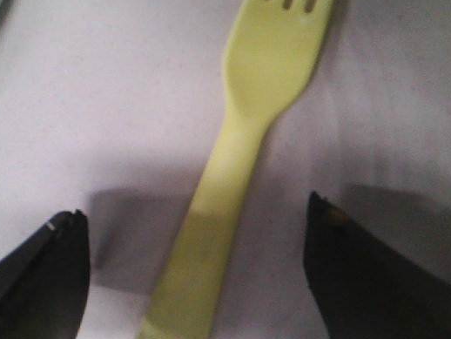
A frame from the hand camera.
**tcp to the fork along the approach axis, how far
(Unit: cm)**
approximately 2.6 centimeters

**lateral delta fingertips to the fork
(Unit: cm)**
right by 2.2 centimeters

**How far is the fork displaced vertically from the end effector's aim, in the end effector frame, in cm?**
up by 4.9 centimeters

